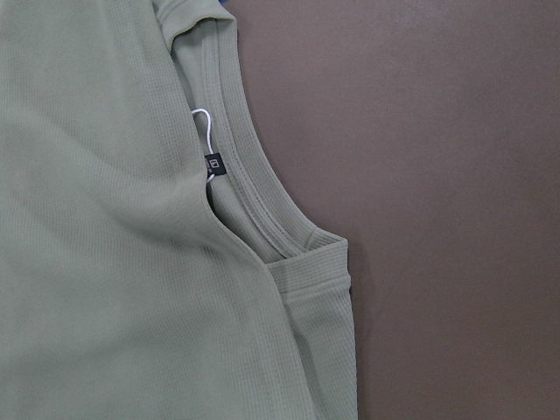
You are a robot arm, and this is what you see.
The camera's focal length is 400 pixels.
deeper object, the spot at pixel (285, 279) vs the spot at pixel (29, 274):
spot at pixel (29, 274)
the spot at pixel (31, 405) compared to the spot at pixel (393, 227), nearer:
spot at pixel (393, 227)
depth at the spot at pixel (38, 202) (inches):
11.1
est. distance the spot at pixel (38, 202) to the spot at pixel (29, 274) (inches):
1.9
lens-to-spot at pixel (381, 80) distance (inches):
9.2
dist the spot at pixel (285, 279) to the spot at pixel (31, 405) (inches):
7.5
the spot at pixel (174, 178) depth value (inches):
10.0
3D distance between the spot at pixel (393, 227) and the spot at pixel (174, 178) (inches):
5.3
